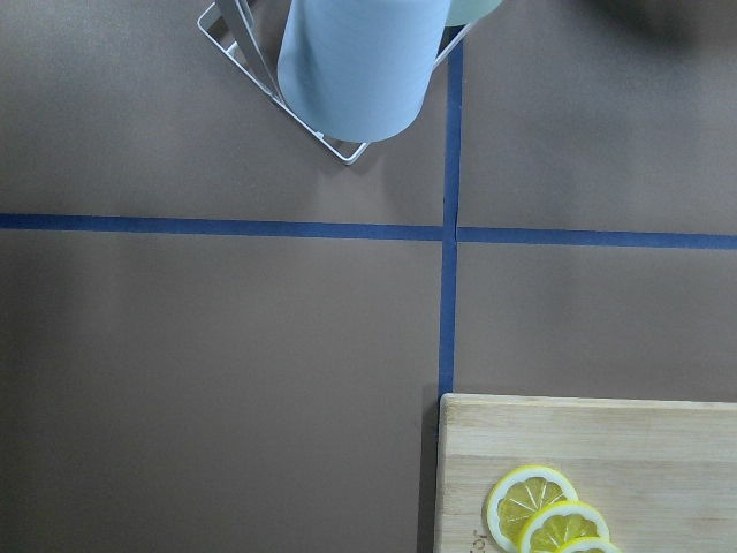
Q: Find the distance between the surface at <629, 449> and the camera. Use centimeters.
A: Around 34.4cm
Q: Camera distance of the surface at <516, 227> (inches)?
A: Around 14.0in
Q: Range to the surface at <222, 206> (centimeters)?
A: Around 35.3cm
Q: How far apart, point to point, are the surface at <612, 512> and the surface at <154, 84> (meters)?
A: Around 0.406m
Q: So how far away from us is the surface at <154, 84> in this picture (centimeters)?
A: Around 35.1cm
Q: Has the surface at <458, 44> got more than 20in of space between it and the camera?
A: No
